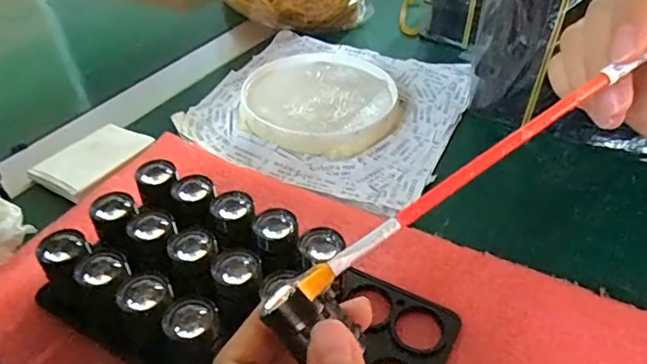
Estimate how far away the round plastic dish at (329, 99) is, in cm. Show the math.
Edges: (242, 84), (399, 118)
Actual size ≈ 12.8 cm
Size in the image = √((399 − 242)² + (118 − 84)²) = 161 px
Focal length ≈ 520 px
Distance = focal length × actual size / size in the image = 520 × 12.8 / 161 = 41.3 cm
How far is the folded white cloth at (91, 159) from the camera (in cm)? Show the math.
Edges: (48, 189), (142, 133)
Actual size ≈ 7.7 cm
Size in the image = √((142 − 48)² + (189 − 133)²) = 109 px
Distance = focal length × actual size / size in the image = 520 × 7.7 / 109 = 36.7 cm
